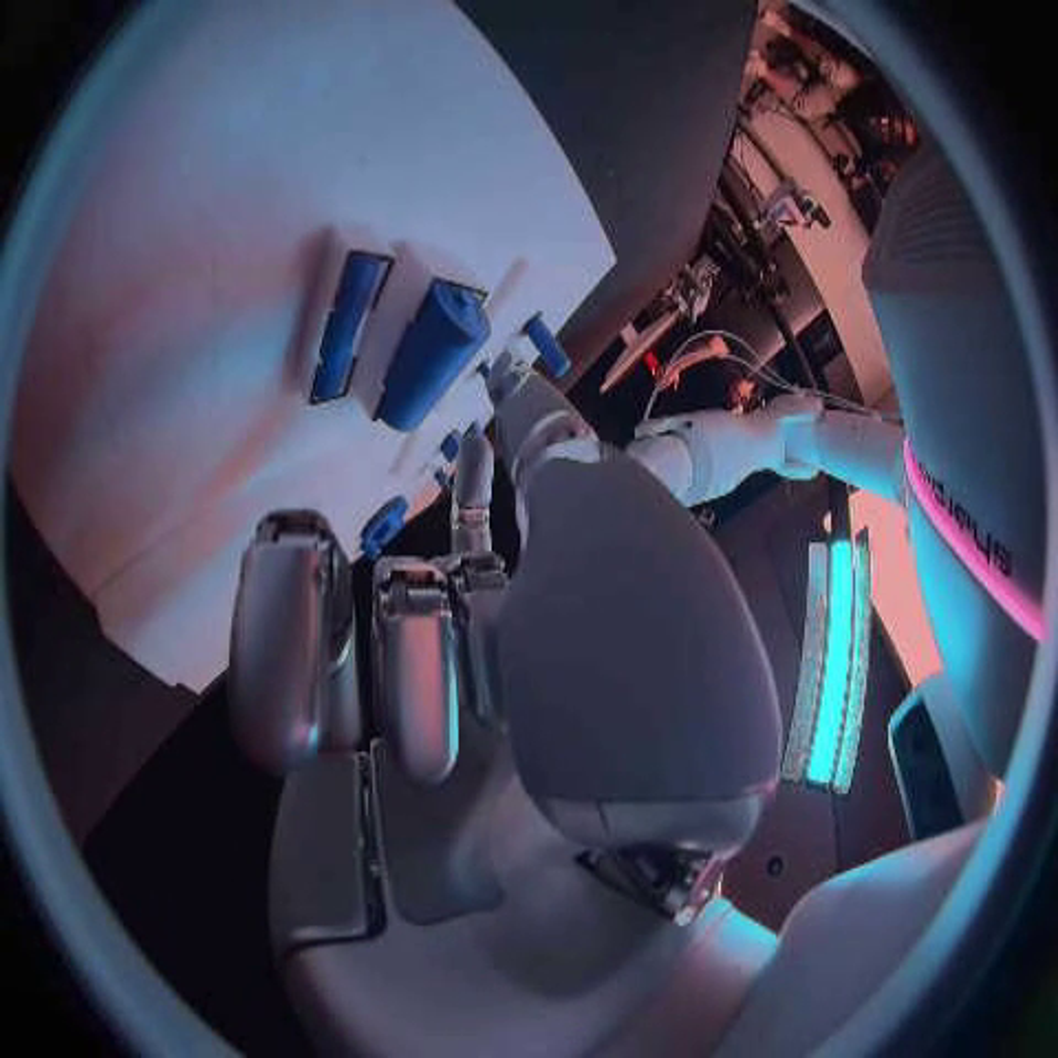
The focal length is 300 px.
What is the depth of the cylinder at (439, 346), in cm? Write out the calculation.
Real size ≈ 6.4 cm
Edges: (394, 429), (471, 290)
Size in the image = √((471 − 394)² + (429 − 290)²) = 159 px
Depth = focal length × real size / size in the image = 300 × 6.4 / 159 = 12.1 cm
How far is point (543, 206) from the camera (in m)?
0.122
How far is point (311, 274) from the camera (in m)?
0.069
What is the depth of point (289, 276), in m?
0.063
